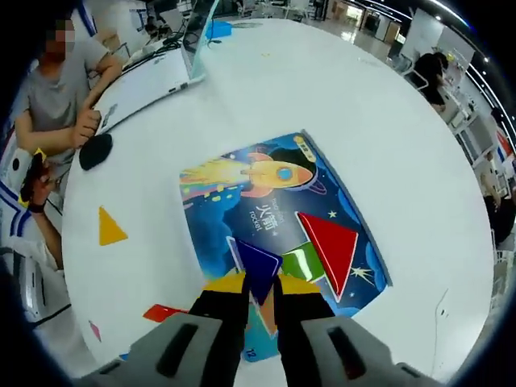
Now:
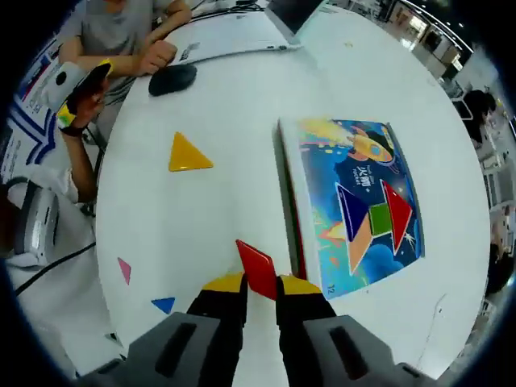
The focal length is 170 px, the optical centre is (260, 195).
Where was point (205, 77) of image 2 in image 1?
[121, 142]
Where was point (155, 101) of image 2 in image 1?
[86, 176]
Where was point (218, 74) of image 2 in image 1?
[130, 135]
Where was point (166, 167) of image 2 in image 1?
[97, 241]
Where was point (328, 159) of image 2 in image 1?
[216, 209]
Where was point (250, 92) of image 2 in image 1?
[152, 149]
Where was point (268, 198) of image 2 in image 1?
[171, 263]
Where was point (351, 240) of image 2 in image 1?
[262, 304]
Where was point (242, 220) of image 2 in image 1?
[155, 287]
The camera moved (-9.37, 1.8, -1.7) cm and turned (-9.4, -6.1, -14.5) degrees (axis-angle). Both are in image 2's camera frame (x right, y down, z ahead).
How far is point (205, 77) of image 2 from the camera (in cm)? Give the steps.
Match in image 1: (121, 142)
Lens distortion: too large to triangulate
Estimated depth ≈ 23.0 cm
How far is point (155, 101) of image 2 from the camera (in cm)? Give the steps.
Match in image 1: (86, 176)
Lens distortion: too large to triangulate
Estimated depth ≈ 22.1 cm
